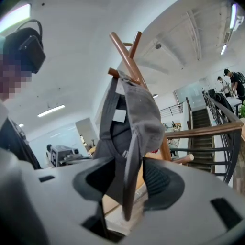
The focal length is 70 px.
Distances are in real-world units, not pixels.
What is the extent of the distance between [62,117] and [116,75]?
4.614 m

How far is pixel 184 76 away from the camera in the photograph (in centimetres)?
363.8

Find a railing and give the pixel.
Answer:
[214,129]

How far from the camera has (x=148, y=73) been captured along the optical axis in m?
3.922

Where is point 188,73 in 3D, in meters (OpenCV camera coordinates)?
(4.596, -3.490, 3.262)

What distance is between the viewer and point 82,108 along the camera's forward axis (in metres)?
3.909

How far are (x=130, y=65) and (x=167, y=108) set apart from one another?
6791mm

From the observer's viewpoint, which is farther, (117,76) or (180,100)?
(180,100)

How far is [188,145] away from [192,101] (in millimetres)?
4106

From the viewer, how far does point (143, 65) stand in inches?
126.49

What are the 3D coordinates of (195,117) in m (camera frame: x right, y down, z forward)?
(5.131, -0.382, 3.662)

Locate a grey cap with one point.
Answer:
(133,120)

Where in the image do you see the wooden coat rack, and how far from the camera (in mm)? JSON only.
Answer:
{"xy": [125, 55], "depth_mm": 205}

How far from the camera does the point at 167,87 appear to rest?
525.2 centimetres

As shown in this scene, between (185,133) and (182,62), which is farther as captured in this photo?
(182,62)

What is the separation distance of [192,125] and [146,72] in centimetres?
462.2

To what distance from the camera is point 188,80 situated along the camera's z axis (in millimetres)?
3662

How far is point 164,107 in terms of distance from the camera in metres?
5.801

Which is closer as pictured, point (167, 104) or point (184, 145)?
point (184, 145)

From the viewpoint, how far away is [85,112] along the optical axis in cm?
397.8
